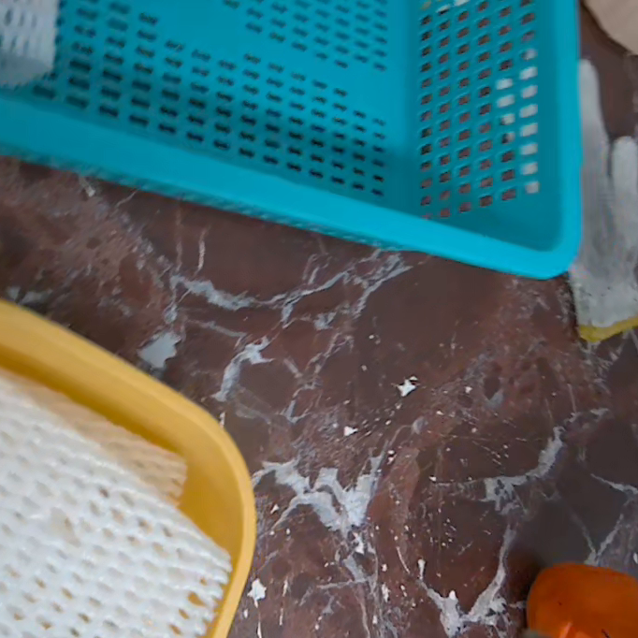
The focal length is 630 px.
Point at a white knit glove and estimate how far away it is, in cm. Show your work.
Position in the image: (607, 290)
Endpoints: (592, 66), (613, 335)
Size in the image = √((613 − 592)² + (335 − 66)²) = 270 px
Real size ≈ 21.6 cm
Distance from the camera = focal length × real size ÷ size in the image = 630 × 21.6 ÷ 270 = 50.4 cm
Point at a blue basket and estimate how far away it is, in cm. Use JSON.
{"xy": [344, 88], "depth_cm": 39.3}
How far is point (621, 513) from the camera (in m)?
0.47
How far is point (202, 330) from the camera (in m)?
0.33
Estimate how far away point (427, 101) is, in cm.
40.6
